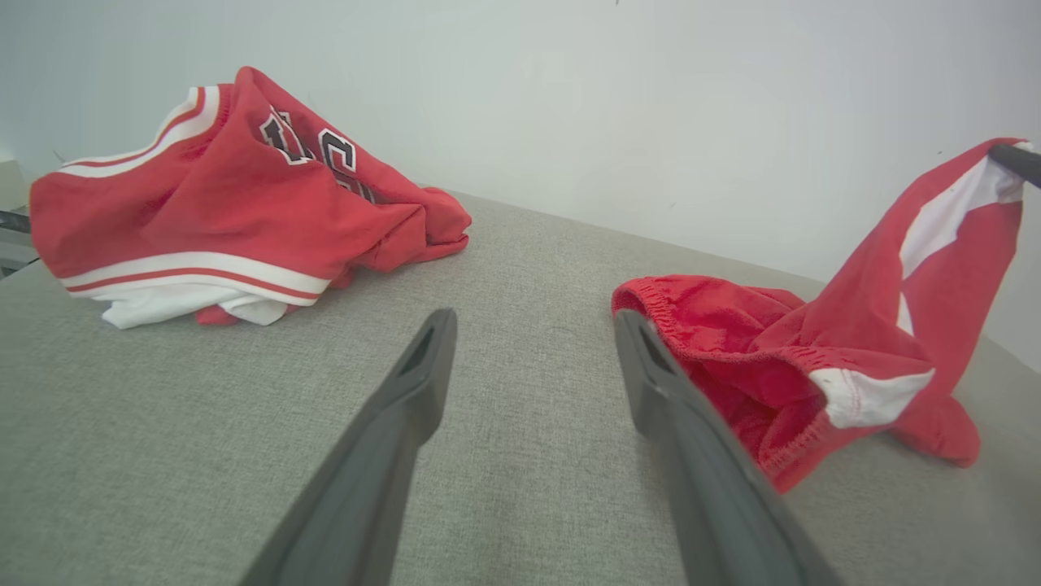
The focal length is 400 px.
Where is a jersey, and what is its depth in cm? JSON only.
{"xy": [228, 195], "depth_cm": 20.2}
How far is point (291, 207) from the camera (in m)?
0.217
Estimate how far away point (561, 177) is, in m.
0.638
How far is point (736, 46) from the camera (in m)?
0.532
